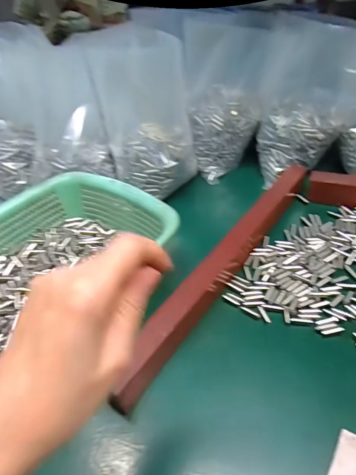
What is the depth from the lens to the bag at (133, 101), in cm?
50.1
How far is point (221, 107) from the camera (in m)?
0.48
